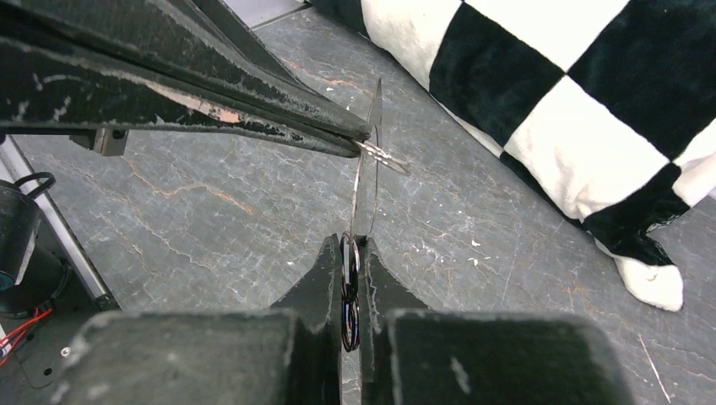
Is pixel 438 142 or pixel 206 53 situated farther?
pixel 438 142

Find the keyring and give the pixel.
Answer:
[365,180]

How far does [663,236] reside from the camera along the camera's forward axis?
49.6 centimetres

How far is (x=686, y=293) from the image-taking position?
455mm

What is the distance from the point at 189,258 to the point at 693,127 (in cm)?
55.3

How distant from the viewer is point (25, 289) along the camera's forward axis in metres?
0.32

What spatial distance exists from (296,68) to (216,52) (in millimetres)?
524

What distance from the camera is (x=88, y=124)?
0.271 ft

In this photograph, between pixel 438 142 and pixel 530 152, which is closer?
pixel 530 152

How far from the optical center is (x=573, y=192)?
44.6cm

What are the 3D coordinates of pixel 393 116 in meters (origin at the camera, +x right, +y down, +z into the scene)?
(0.057, -0.131, 0.549)

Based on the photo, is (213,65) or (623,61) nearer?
(213,65)

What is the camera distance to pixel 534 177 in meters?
0.48

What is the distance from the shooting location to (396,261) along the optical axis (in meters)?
0.43

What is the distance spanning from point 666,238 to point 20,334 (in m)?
0.76

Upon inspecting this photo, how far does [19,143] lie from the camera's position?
45.0cm

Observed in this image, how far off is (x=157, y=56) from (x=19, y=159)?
0.51 m

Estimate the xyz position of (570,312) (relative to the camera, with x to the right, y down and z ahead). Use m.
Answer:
(0.250, 0.127, 0.423)

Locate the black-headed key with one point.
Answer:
[349, 291]
